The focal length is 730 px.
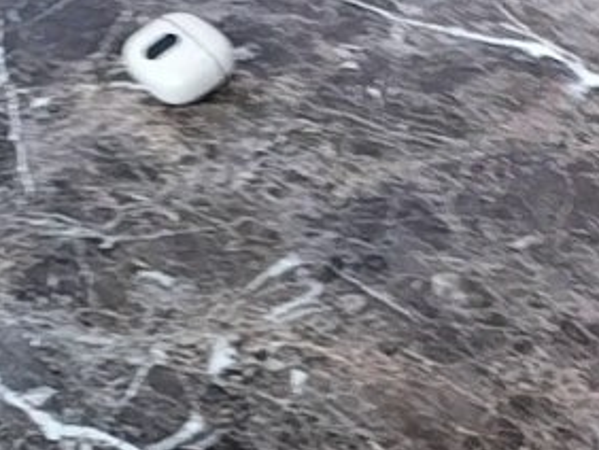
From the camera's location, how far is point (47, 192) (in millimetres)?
327

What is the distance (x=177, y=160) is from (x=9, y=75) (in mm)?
132

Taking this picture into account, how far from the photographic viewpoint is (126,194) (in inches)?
12.57

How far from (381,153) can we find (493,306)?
0.278 ft

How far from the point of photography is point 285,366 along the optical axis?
0.263 m

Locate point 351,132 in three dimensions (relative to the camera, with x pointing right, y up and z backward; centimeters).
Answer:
(2.3, 4.1, -32.1)

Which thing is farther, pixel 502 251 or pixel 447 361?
pixel 502 251

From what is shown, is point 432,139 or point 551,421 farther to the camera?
point 432,139

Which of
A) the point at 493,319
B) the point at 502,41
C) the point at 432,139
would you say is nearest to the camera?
the point at 493,319

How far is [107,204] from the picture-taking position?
0.318 m

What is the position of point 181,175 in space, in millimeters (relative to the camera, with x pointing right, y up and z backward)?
(-52, 22, -321)

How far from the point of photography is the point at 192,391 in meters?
0.262

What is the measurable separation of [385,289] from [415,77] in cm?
11.2

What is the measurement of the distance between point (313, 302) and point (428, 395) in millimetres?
57

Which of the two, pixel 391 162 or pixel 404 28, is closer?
pixel 391 162

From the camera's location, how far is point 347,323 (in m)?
0.270

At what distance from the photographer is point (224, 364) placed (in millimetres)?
267

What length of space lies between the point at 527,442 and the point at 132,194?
7.70 inches

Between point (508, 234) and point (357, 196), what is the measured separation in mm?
64

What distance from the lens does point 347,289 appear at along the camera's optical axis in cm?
27.7

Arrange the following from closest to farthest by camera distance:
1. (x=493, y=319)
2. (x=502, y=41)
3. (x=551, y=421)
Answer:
1. (x=551, y=421)
2. (x=493, y=319)
3. (x=502, y=41)

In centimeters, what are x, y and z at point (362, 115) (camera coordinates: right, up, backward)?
(2.9, 4.9, -32.5)

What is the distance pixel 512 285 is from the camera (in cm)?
26.9
